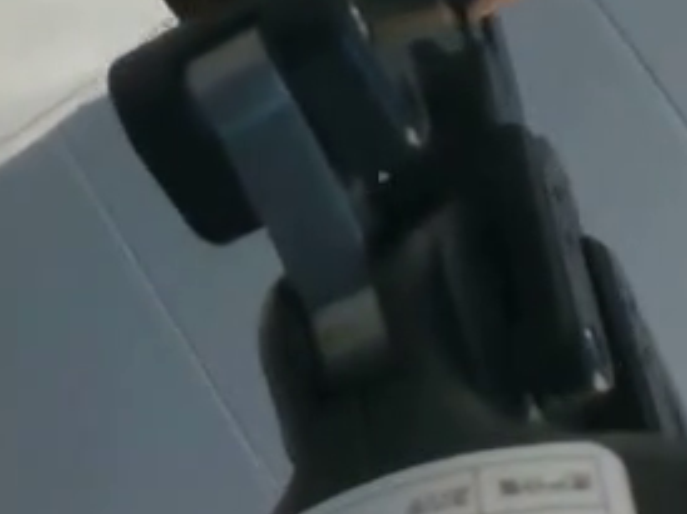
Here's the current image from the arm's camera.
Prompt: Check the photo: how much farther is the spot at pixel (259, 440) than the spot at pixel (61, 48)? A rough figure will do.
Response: 0.8 m

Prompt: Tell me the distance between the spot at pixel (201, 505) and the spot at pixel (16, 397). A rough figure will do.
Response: 0.2 m

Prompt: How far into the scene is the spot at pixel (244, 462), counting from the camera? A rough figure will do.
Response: 1.3 m

